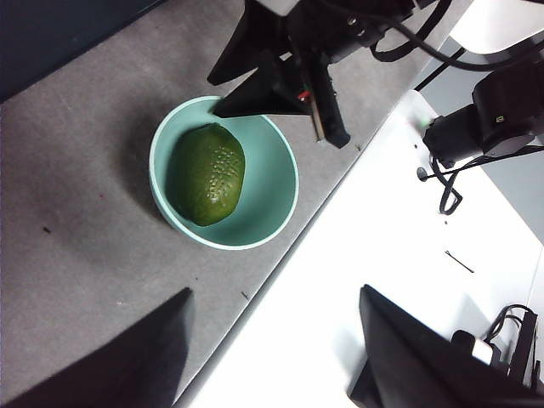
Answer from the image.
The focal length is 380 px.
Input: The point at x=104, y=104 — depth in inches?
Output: 12.1
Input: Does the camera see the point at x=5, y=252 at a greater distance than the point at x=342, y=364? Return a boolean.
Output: False
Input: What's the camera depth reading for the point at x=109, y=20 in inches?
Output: 12.8
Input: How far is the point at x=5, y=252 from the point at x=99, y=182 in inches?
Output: 3.0
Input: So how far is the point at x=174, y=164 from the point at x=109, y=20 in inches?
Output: 5.5
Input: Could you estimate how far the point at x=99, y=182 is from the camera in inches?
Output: 11.5
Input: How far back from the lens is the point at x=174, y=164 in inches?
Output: 11.8
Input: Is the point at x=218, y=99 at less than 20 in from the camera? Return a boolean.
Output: True
